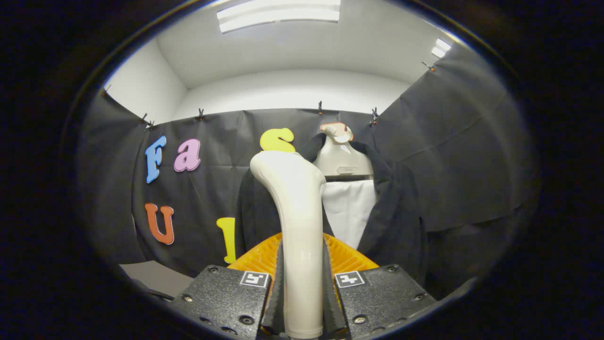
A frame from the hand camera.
Estimate the real-world distance between the surface at <429, 188> and the dark jacket at <401, 212>. [m] Round it. Return JSON.
=> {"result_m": 0.34}
Could you check which is nearer to the camera, the surface at <290, 89> or the dark jacket at <401, 212>? Return JSON.
=> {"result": "dark jacket at <401, 212>"}
depth from camera for the surface at <299, 110>
[m] Round it. Return JSON.
=> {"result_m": 0.84}
Estimate the camera's range to the surface at <429, 188>. [m] Round it. Return JSON.
=> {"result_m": 0.43}
i need the depth for the surface at <390, 147>
[m] Round it. Return JSON.
=> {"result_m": 0.69}
What depth does the camera see the surface at <367, 79> at (m)? Round it. Return JSON.
=> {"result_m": 1.23}
i need the depth for the surface at <377, 129>
[m] Round it. Return JSON.
=> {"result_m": 0.80}
